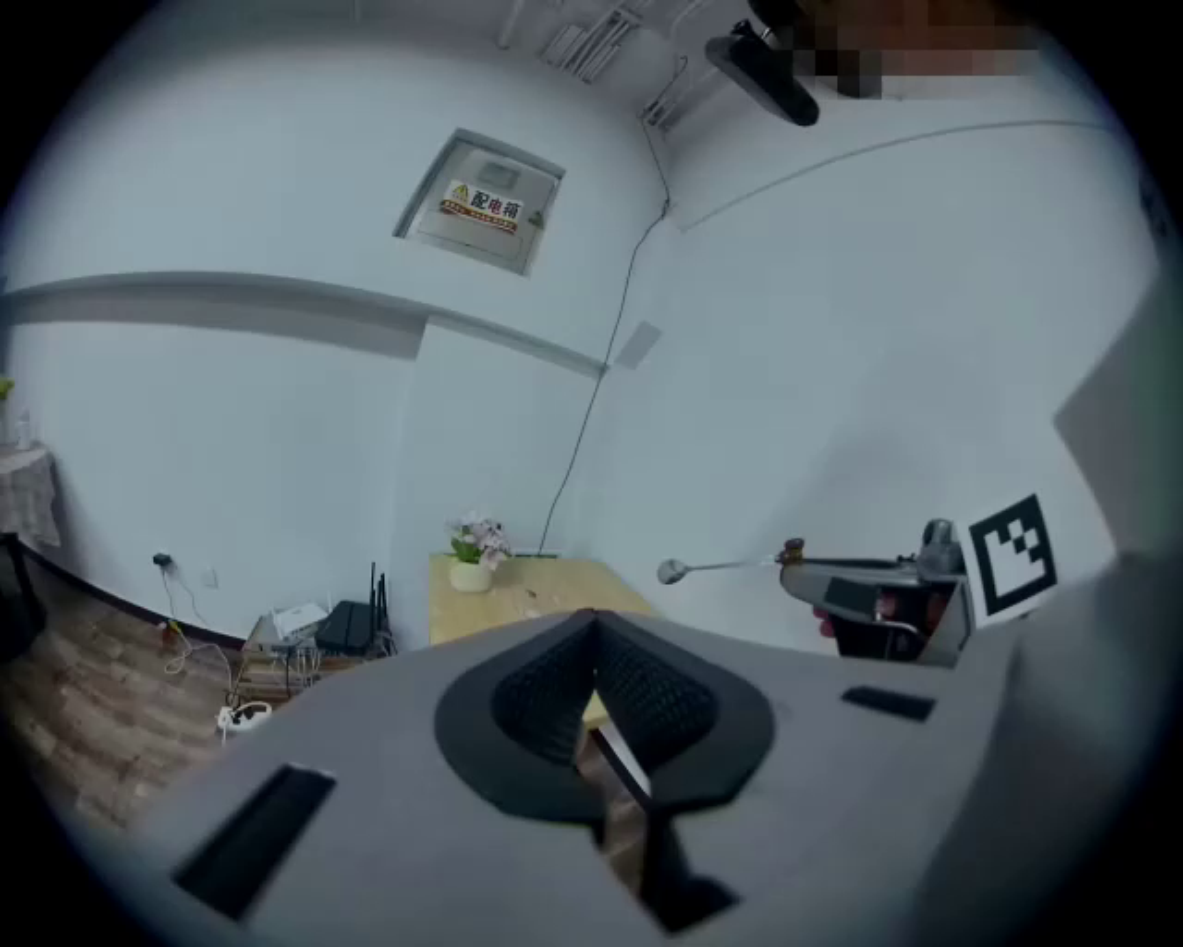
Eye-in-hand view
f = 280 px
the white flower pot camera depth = 62.4 cm
